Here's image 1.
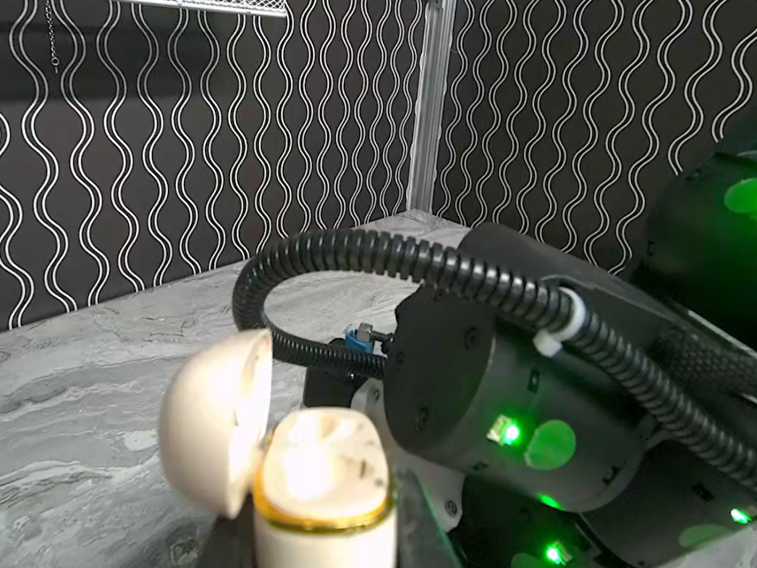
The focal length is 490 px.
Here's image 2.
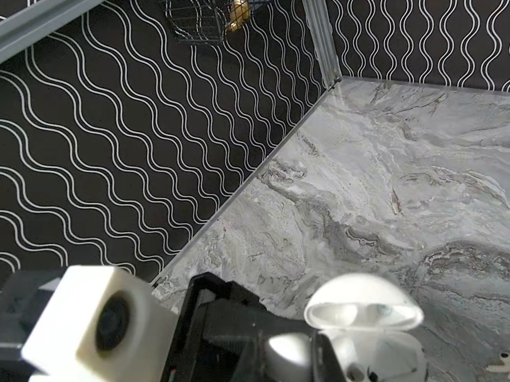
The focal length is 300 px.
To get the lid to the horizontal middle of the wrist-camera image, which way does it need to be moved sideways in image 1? Right
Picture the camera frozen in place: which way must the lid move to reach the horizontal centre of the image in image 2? Left
